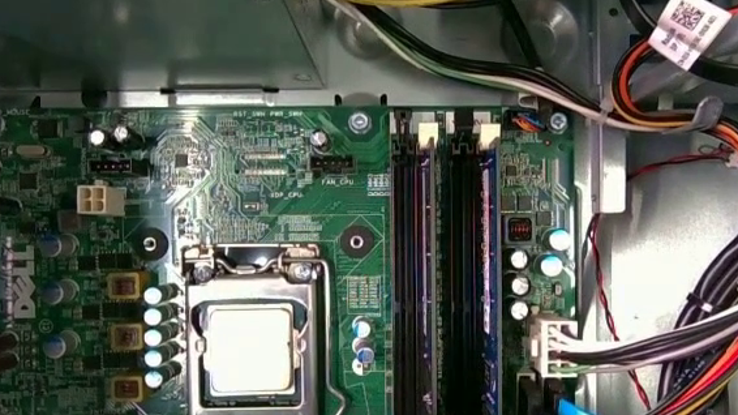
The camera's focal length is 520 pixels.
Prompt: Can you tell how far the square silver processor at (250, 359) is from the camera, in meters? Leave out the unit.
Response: 0.183

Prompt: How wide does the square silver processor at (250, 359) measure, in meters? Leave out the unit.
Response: 0.031

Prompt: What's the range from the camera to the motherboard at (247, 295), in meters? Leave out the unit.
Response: 0.183

